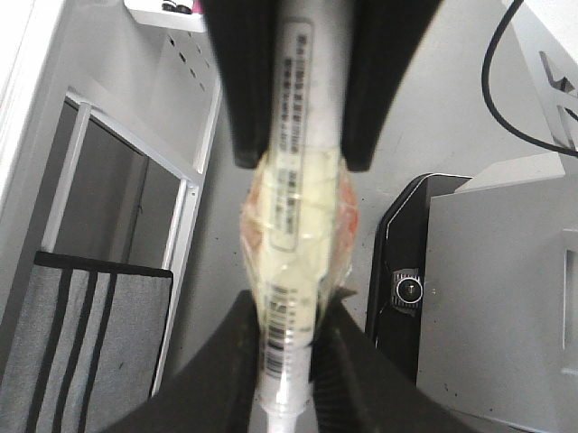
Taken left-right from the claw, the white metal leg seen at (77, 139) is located 17.8 centimetres left.
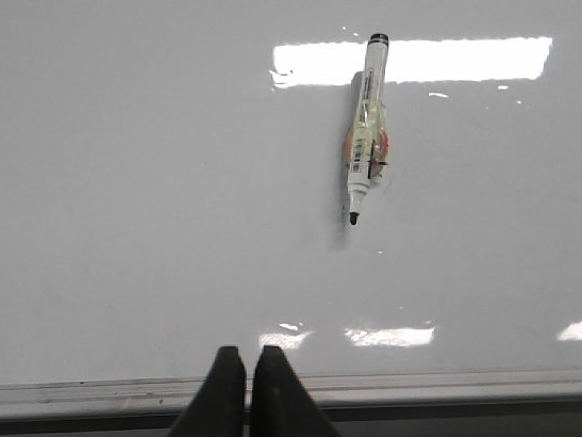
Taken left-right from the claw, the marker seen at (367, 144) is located 8.0 centimetres right.
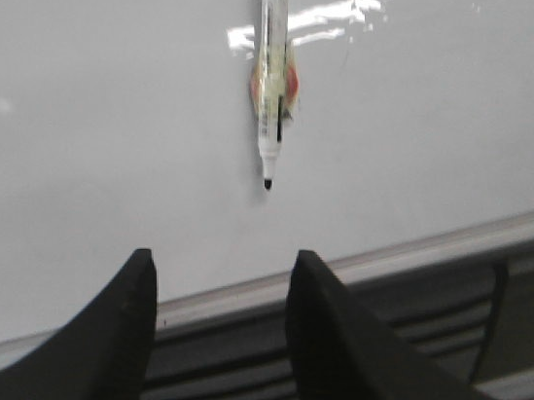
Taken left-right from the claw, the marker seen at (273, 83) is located 3.2 centimetres right.
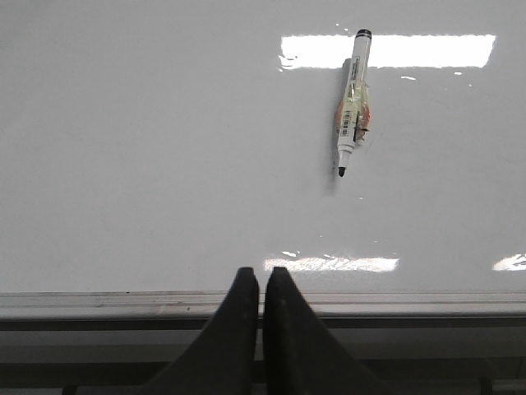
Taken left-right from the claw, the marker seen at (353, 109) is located 8.1 centimetres right.
